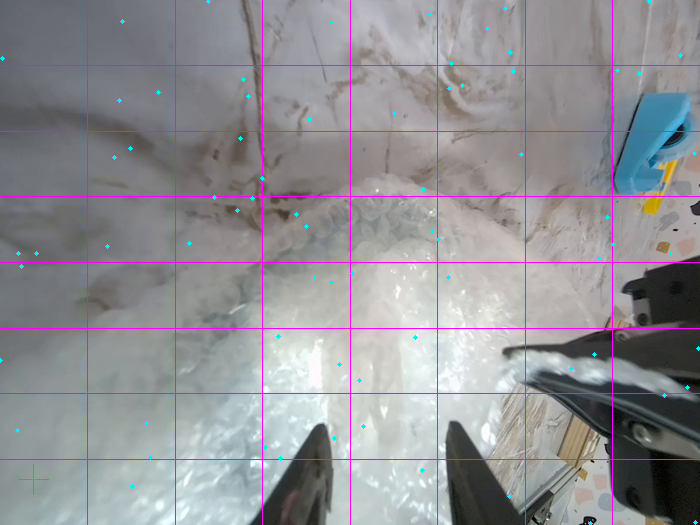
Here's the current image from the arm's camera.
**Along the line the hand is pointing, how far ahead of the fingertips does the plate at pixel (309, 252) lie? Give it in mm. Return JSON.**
{"value_mm": 55}

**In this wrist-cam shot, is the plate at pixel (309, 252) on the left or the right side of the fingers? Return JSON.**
{"value": "left"}

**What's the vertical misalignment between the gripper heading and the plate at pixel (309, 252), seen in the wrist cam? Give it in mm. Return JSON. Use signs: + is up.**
{"up_mm": 33}

